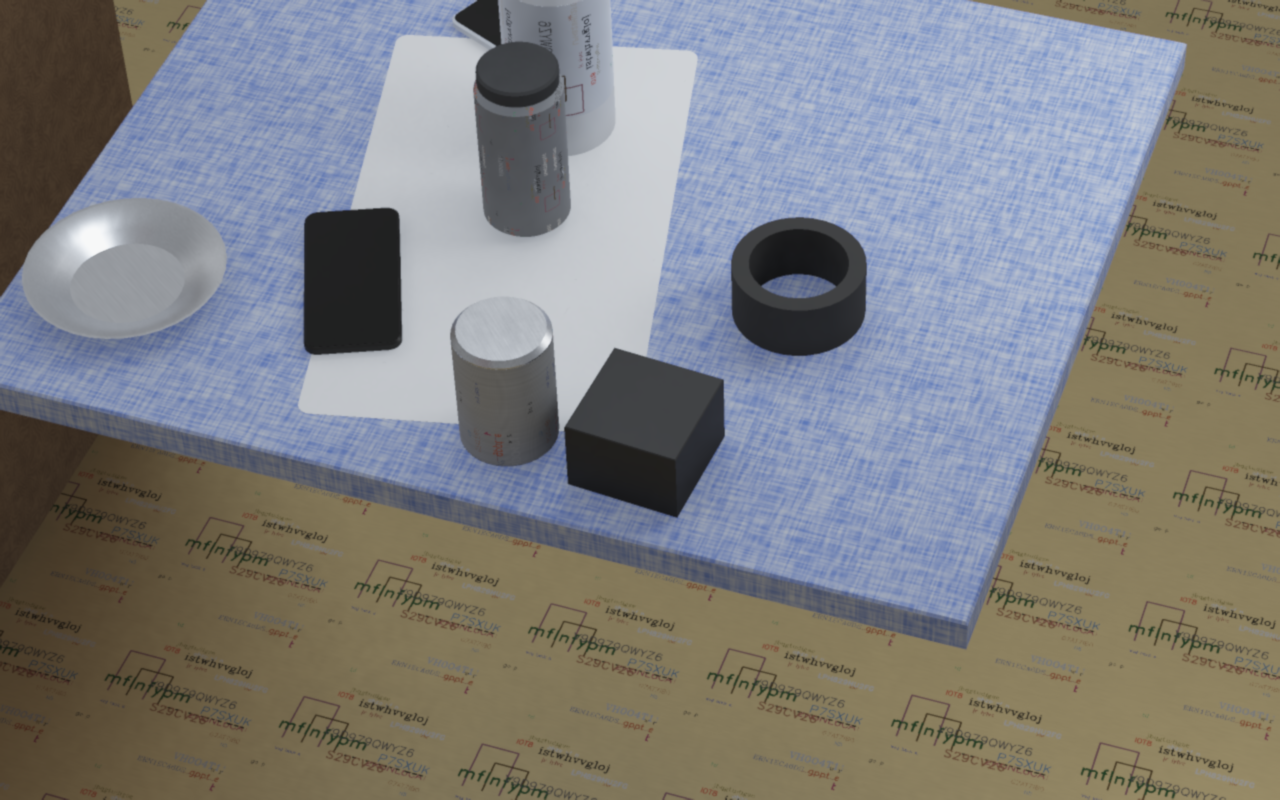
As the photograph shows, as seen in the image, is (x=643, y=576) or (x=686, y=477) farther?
(x=643, y=576)

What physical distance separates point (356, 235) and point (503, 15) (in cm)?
20.7

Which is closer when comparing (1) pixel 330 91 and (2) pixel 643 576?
(1) pixel 330 91

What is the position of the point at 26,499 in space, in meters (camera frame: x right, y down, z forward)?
(-0.596, 0.097, 3.277)

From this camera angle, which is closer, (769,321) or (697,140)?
(769,321)

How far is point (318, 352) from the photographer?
2.562m

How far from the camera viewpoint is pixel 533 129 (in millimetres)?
2565

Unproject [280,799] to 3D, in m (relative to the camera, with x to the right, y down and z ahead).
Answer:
(-0.328, 0.365, 3.076)

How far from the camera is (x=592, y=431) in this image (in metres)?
2.415

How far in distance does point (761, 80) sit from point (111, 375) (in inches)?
23.55

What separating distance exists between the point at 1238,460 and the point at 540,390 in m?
1.122

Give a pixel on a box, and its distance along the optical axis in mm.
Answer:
(645, 432), 2413 mm

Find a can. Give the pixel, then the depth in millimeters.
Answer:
[505,381], 2409 millimeters

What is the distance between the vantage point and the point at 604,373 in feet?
8.058

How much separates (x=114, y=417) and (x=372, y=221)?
0.886 feet

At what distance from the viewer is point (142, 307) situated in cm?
260.2

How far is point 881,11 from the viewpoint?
2.832 m

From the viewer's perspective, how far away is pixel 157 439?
2.533 metres

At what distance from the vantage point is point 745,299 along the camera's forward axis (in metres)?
2.536
